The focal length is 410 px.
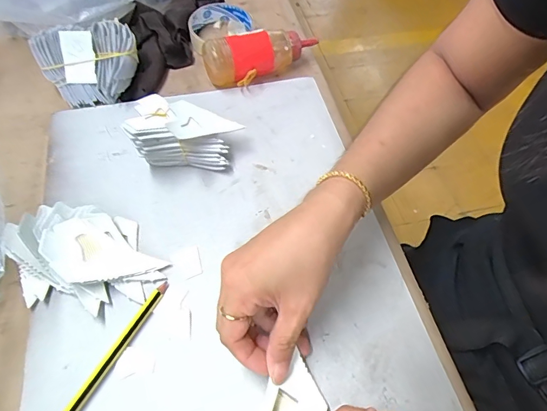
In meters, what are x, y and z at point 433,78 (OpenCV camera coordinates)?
(0.136, -0.108, 0.348)

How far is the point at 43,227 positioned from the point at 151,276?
0.310ft

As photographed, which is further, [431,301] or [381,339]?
[431,301]

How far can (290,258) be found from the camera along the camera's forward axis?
27.3 centimetres

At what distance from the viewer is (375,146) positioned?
321 mm

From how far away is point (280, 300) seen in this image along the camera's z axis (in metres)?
0.28

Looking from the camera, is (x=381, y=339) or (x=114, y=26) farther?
(x=114, y=26)

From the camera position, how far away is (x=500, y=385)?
28.9 cm

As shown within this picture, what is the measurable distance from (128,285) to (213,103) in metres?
0.23

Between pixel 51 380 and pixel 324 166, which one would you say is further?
pixel 324 166

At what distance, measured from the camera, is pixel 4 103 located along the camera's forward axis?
45.8 centimetres

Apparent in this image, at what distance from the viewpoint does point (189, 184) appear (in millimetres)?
403

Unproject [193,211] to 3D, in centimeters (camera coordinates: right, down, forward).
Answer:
(-7.5, 0.5, 38.6)

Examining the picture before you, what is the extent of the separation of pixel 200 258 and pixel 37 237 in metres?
0.13

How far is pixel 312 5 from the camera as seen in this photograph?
6.464 feet

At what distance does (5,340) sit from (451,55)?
16.65 inches

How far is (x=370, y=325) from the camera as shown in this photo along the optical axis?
328mm

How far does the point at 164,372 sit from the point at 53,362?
0.275ft

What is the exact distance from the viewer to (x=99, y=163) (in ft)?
1.37

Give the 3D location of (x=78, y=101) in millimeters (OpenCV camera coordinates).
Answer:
(-216, -115, 453)

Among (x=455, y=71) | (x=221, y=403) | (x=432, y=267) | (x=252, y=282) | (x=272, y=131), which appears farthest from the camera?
(x=272, y=131)

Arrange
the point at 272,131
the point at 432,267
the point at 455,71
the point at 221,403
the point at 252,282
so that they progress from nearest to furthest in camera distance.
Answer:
the point at 252,282, the point at 221,403, the point at 455,71, the point at 432,267, the point at 272,131

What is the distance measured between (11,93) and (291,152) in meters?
0.33
